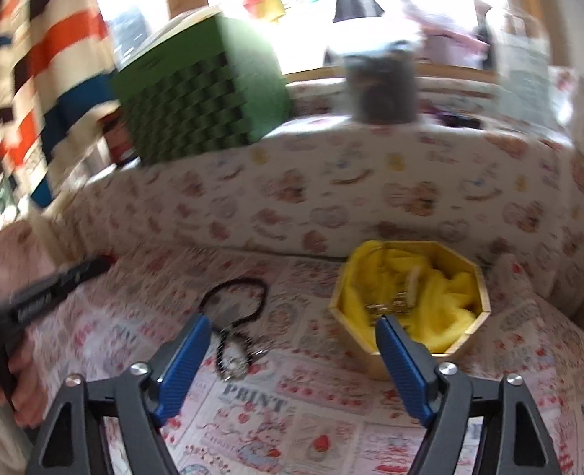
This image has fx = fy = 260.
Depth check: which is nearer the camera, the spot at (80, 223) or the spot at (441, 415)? The spot at (441, 415)
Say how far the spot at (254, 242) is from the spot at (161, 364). 25.9 centimeters
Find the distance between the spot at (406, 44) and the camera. 16.2 centimeters
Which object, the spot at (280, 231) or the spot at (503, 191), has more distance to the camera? The spot at (280, 231)
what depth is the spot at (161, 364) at 7.1 centimeters
